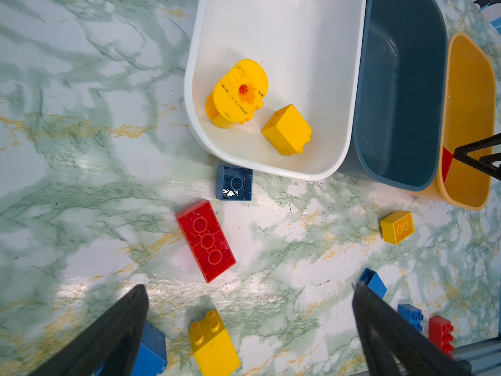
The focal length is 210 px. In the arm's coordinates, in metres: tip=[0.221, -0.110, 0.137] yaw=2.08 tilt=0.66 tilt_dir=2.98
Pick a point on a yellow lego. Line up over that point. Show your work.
Yellow lego: pixel (214, 350)
Going straight down, the gripper lands at: (194, 239)
Error right in the image ≈ 0.016 m
Error up in the image ≈ -0.090 m
Image right, in the arm's axes = (cos(yaw), sin(yaw)) = (cos(2.08), sin(2.08)) = (-0.487, 0.873)
Image up, in the arm's axes = (-sin(yaw), cos(yaw)) = (-0.873, -0.487)
Move = error right × image right + error up × image up = 0.016 × (-0.487, 0.873) + (-0.090) × (-0.873, -0.487) = (0.071, 0.058) m
Goal = tip + move = (0.221, -0.110) + (0.071, 0.058) = (0.292, -0.052) m
Length of the move = √(0.071² + 0.058²) = 0.092 m
Lined up already (within 0.02 m)? 0.092 ≥ 0.02, so no
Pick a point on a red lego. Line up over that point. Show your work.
Red lego: pixel (197, 220)
Going straight down, the gripper lands at: (194, 239)
Error right in the image ≈ 0.003 m
Error up in the image ≈ 0.016 m
Image right, in the arm's axes = (cos(yaw), sin(yaw)) = (cos(2.08), sin(2.08)) = (-0.487, 0.873)
Image up, in the arm's axes = (-sin(yaw), cos(yaw)) = (-0.873, -0.487)
Move = error right × image right + error up × image up = 0.003 × (-0.487, 0.873) + 0.016 × (-0.873, -0.487) = (-0.015, -0.005) m
Goal = tip + move = (0.221, -0.110) + (-0.015, -0.005) = (0.206, -0.115) m
Length of the move = √((-0.015)² + (-0.005)²) = 0.016 m
Lined up already (within 0.02 m)? 0.016 < 0.02, so yes
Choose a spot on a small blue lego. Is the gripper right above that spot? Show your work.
Small blue lego: pixel (235, 178)
Going straight down, the gripper lands at: (194, 239)
Error right in the image ≈ 0.042 m
Error up in the image ≈ 0.053 m
Image right, in the arm's axes = (cos(yaw), sin(yaw)) = (cos(2.08), sin(2.08)) = (-0.487, 0.873)
Image up, in the arm's axes = (-sin(yaw), cos(yaw)) = (-0.873, -0.487)
Move = error right × image right + error up × image up = 0.042 × (-0.487, 0.873) + 0.053 × (-0.873, -0.487) = (-0.067, 0.011) m
Goal = tip + move = (0.221, -0.110) + (-0.067, 0.011) = (0.154, -0.099) m
Length of the move = √((-0.067)² + 0.011²) = 0.068 m
Lined up (within 0.02 m)? 0.068 ≥ 0.02, so no
